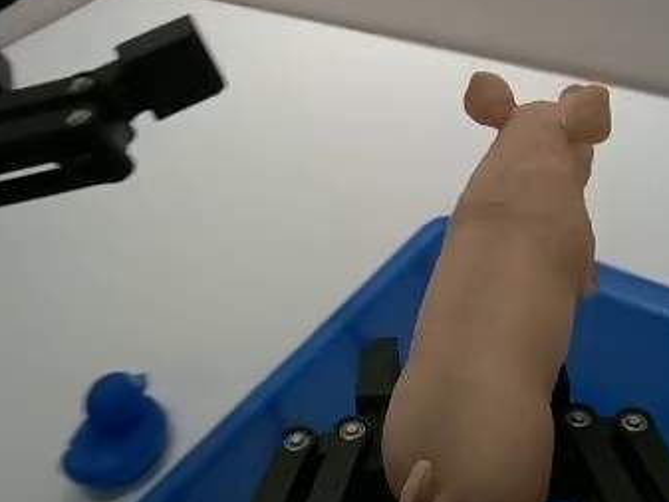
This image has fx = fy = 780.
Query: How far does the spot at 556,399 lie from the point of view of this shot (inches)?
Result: About 6 inches.
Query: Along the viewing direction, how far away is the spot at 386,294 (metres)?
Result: Somewhere near 0.35 metres.
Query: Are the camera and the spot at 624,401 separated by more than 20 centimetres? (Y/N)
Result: Y
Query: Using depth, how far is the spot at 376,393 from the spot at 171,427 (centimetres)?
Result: Looks like 29 centimetres.
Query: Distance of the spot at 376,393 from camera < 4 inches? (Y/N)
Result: N
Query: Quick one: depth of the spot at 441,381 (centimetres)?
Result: It's about 14 centimetres away.
